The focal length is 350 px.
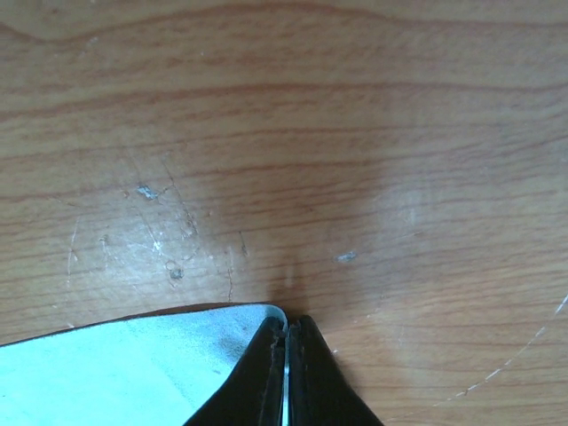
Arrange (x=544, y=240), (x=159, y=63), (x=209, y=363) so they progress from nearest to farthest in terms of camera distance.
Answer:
(x=159, y=63), (x=544, y=240), (x=209, y=363)

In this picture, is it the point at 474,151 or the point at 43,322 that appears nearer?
the point at 474,151

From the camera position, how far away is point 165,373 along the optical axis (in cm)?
10.5

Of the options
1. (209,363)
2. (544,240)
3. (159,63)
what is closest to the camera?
(159,63)

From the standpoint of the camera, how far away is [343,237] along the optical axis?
81 millimetres

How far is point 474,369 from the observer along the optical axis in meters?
0.107

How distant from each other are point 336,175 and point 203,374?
7.5 centimetres

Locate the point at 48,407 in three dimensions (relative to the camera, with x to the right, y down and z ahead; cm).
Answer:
(-7.8, 6.5, 11.4)

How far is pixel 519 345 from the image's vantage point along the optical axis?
0.334 feet

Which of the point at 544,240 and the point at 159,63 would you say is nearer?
the point at 159,63

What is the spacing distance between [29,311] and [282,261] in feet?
0.232

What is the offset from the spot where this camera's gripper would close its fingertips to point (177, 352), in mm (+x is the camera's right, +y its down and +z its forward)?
(-32, 8, 4)

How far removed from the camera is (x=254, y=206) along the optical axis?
3.03 inches

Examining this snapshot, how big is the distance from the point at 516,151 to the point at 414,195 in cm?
2.2

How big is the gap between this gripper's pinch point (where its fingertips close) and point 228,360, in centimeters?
2.2

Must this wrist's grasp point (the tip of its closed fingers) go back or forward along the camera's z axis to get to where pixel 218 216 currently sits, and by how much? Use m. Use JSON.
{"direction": "back", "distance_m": 0.017}

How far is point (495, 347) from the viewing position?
0.335 ft

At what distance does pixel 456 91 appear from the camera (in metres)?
0.065

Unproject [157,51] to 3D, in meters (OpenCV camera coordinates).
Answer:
(-0.022, -0.028, 0.061)

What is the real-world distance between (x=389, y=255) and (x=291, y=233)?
25mm

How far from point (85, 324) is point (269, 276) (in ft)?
0.179

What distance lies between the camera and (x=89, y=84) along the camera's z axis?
64 mm

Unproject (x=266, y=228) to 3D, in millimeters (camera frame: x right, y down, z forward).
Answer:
(-4, 4, 80)

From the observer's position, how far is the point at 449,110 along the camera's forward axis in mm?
66

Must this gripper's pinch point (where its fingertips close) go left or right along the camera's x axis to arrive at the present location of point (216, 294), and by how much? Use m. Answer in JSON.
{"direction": "left", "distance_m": 0.019}

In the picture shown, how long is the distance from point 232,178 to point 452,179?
0.154 feet

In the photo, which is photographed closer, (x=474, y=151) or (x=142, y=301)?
(x=474, y=151)
